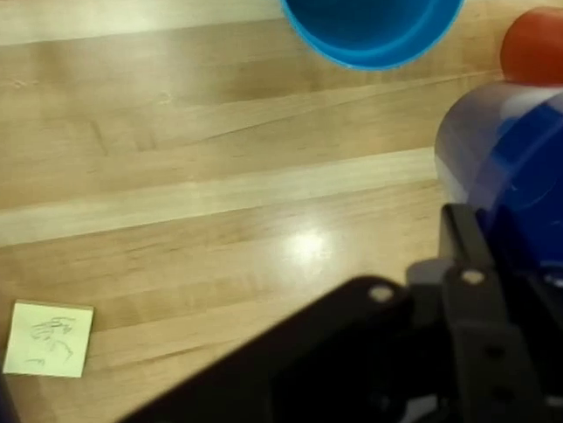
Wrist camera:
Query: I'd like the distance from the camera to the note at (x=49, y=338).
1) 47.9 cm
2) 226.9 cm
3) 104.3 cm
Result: 1) 47.9 cm
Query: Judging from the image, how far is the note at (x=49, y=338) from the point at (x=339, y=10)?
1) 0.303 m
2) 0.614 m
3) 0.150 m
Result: 1) 0.303 m
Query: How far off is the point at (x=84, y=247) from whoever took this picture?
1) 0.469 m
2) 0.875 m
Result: 1) 0.469 m
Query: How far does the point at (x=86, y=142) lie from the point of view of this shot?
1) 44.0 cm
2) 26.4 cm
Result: 1) 44.0 cm
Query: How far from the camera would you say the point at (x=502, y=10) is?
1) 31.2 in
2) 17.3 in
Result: 2) 17.3 in
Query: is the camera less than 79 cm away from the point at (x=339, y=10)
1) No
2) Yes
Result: 2) Yes
